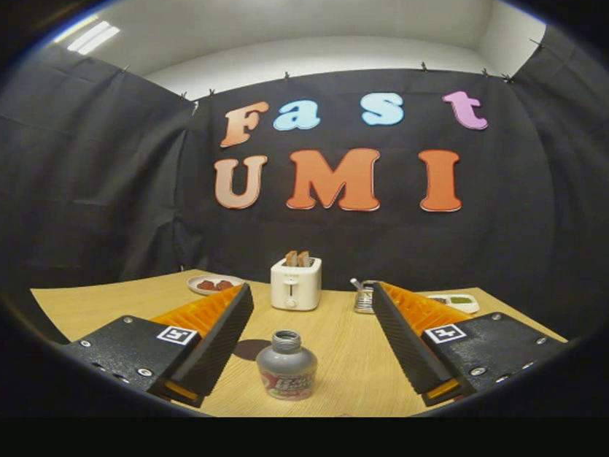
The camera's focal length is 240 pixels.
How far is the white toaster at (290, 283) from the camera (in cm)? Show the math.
Real size ≈ 14.7 cm
Opposite edges: (270, 283), (321, 283)
Size in the image = 321 - 270 = 51 px
Distance = focal length × real size / size in the image = 240 × 14.7 / 51 = 69.2 cm
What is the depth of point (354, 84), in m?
0.988
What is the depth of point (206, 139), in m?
1.214
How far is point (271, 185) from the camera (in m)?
1.053
